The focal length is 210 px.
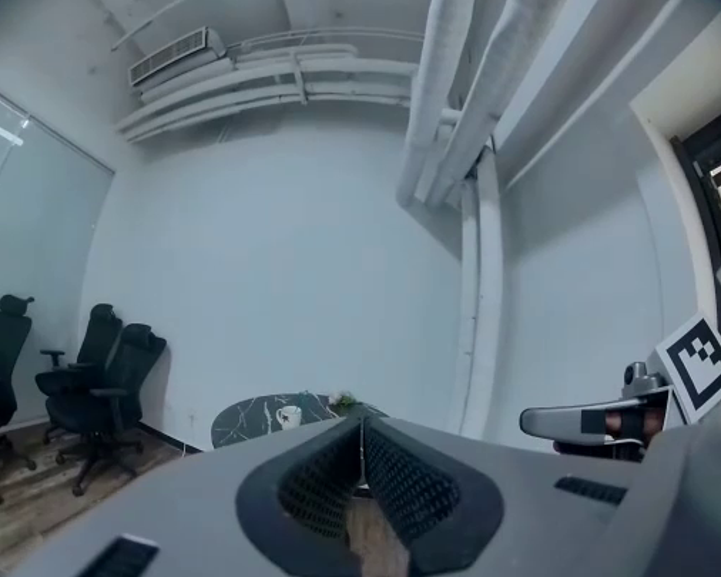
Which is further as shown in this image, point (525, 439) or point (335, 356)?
point (335, 356)

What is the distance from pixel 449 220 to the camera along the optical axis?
4.729 ft

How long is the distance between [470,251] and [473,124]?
0.572m

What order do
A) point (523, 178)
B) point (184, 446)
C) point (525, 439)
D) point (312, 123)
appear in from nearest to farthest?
point (525, 439) < point (523, 178) < point (184, 446) < point (312, 123)

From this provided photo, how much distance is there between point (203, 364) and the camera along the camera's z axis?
128.9cm

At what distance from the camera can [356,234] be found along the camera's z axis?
1.430m

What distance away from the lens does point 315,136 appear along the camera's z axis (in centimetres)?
161.0

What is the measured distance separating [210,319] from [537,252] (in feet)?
6.450

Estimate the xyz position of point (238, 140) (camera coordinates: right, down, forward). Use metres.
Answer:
(-1.094, -1.378, 1.646)

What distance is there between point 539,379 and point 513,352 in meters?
0.201

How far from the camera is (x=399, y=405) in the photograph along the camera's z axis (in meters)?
1.217

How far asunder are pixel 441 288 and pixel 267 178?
1.519m

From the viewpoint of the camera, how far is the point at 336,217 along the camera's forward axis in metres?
1.456

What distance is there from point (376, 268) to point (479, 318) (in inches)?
28.81

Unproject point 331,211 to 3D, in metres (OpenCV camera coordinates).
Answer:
(-0.201, -0.535, 1.465)

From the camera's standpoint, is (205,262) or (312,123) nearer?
(205,262)

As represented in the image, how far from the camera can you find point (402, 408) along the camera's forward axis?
3.981 feet

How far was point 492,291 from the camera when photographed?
0.784 metres

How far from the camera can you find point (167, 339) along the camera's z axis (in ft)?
4.347

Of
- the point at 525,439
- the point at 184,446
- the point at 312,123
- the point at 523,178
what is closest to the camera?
the point at 525,439

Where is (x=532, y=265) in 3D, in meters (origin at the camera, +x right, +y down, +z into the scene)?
(0.774, -0.121, 0.831)

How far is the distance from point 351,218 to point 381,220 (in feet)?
0.663

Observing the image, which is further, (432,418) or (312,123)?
(312,123)
